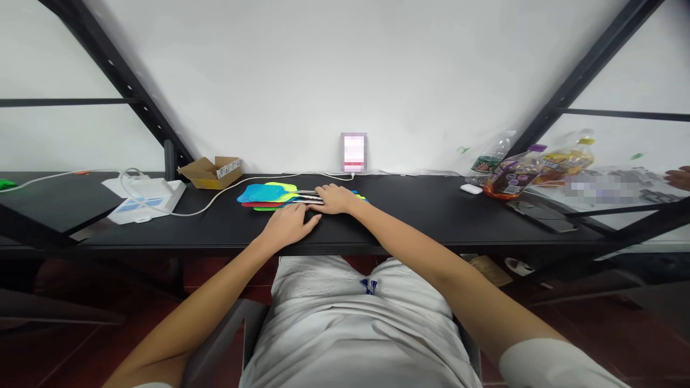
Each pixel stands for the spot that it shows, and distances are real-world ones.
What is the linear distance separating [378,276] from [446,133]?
631mm

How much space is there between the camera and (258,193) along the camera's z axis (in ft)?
1.48

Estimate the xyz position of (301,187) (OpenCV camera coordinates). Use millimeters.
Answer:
(-175, -35, 637)

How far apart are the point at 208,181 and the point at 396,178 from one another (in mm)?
629

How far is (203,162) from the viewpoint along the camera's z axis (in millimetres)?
556

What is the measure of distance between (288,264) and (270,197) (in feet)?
0.81

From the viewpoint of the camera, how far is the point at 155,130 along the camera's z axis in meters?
0.52

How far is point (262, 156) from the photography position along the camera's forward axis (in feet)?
2.07

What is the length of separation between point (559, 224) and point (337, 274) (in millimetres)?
579

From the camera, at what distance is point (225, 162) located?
618 millimetres

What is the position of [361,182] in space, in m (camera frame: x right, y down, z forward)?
(0.051, -0.061, 0.659)

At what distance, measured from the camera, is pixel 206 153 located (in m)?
0.60

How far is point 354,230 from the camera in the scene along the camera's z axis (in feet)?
1.34

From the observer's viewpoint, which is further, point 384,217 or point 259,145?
point 259,145

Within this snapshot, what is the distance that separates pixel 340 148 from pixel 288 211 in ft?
1.20

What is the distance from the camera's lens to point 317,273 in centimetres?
44.0

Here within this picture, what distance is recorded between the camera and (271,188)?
0.48 m

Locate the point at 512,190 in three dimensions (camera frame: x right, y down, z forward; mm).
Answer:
(471, -17, 495)

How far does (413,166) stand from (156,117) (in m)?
0.85
